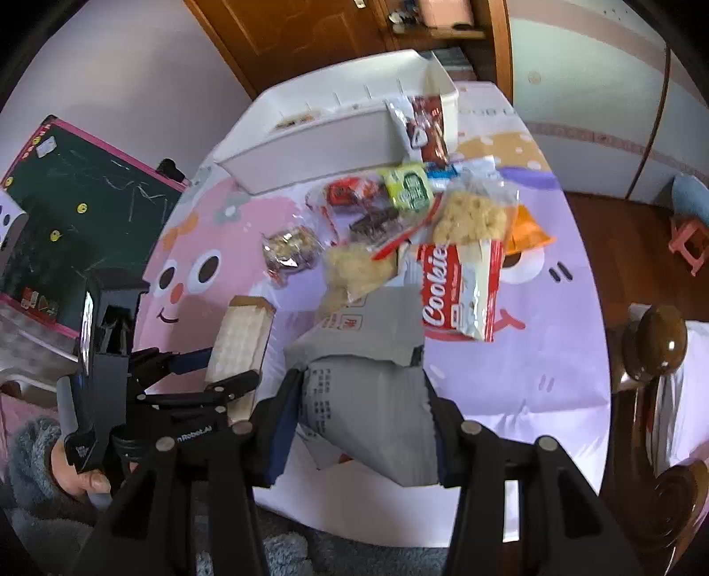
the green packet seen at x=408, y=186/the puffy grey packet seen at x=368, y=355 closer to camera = the puffy grey packet
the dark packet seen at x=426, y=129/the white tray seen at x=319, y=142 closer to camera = the dark packet
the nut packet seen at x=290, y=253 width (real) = 6 cm
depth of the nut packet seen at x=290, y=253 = 25 cm
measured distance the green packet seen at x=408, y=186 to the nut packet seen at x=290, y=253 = 13 cm
